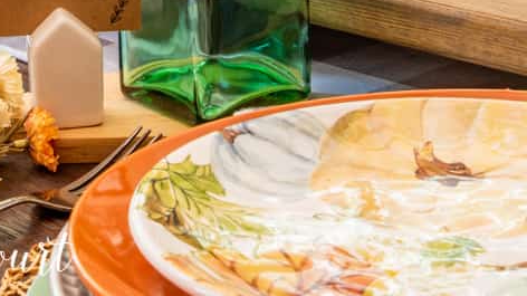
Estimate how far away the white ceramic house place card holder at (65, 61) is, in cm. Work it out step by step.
Endpoints: (62, 8), (62, 129)
Physical size ≈ 6.0 cm
Size in the image = 129 − 8 = 121 px
Focal length ≈ 2580 px
Depth = focal length × physical size / size in the image = 2580 × 6.0 / 121 = 127.9 cm
